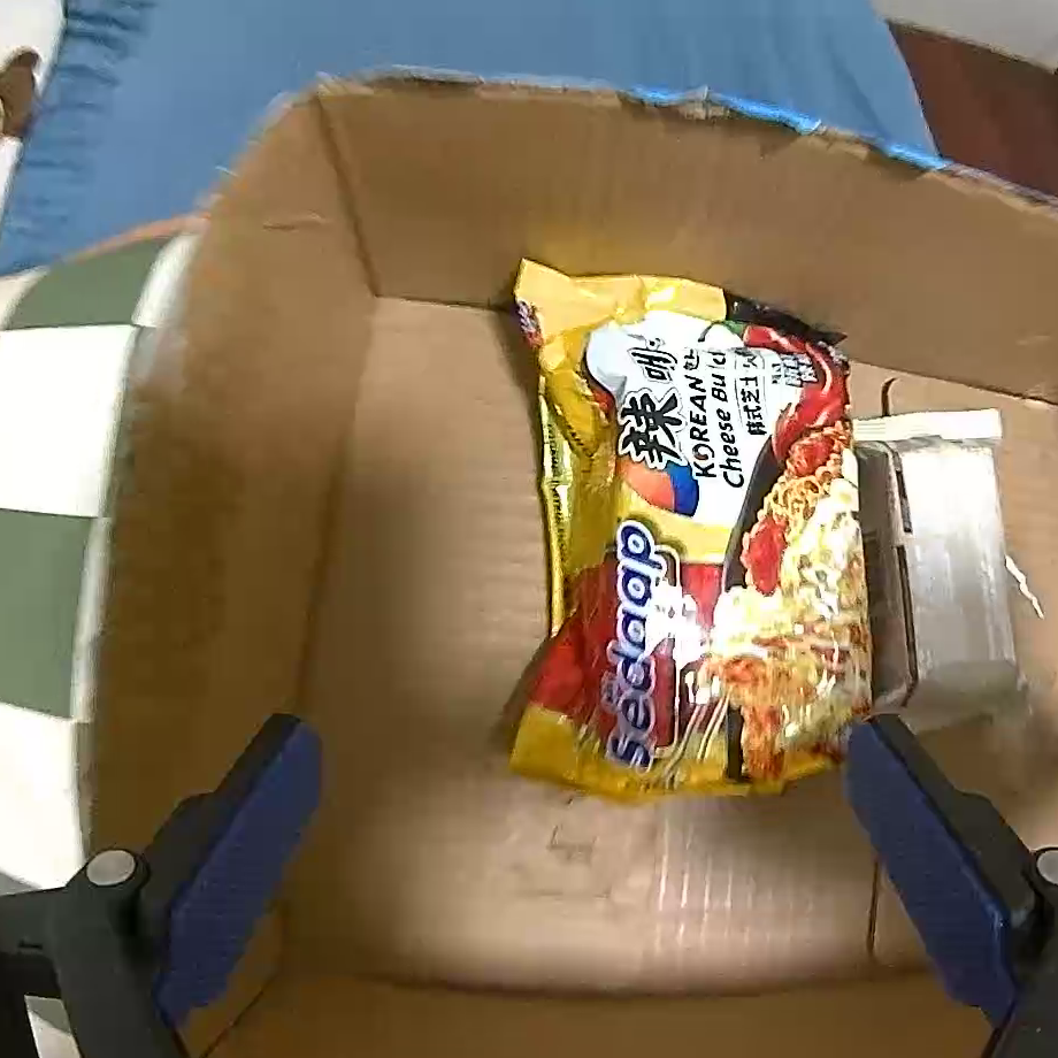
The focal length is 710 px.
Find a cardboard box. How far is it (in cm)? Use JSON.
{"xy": [553, 994], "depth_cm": 18.8}
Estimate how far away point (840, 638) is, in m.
0.200
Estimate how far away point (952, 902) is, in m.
0.066
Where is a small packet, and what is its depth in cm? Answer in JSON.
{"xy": [706, 661], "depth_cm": 18.9}
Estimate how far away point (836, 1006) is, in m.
0.175
